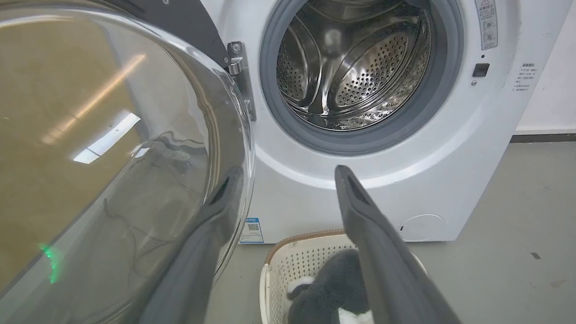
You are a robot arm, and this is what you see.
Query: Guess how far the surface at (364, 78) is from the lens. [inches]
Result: 28.8 in
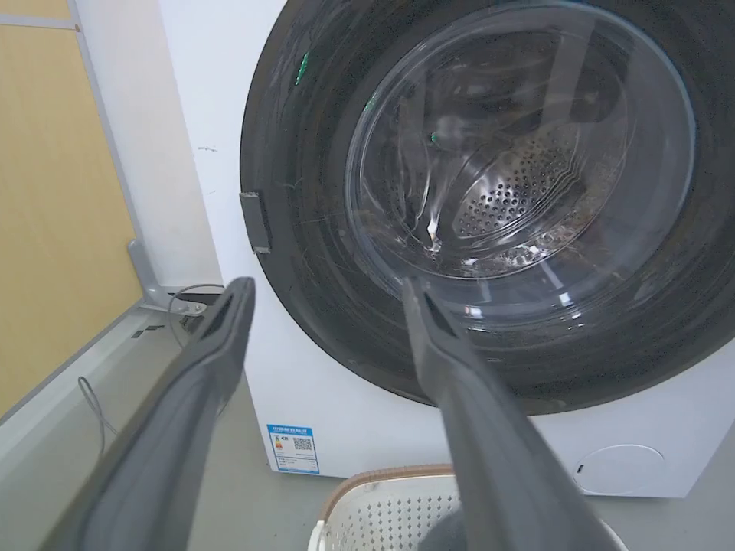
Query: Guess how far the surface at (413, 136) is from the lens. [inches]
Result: 14.7 in
